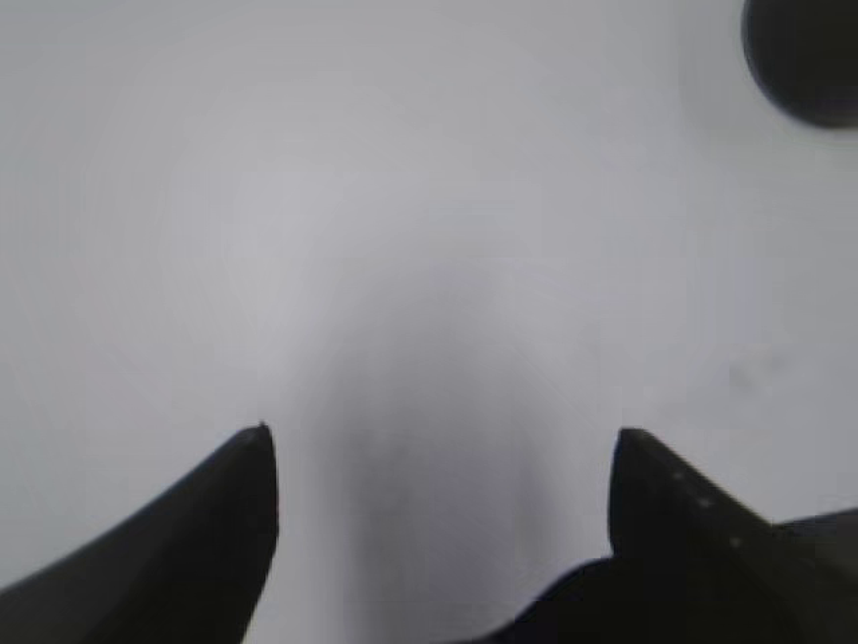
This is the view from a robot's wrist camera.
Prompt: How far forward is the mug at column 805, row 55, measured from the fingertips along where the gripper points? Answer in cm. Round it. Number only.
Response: 21

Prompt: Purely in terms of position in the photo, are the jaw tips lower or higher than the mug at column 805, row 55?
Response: lower

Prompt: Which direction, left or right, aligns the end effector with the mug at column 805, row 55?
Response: right

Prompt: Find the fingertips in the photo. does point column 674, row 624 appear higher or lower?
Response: lower

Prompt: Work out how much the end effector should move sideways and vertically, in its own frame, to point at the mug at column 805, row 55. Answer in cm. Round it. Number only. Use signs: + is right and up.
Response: (16, 7)

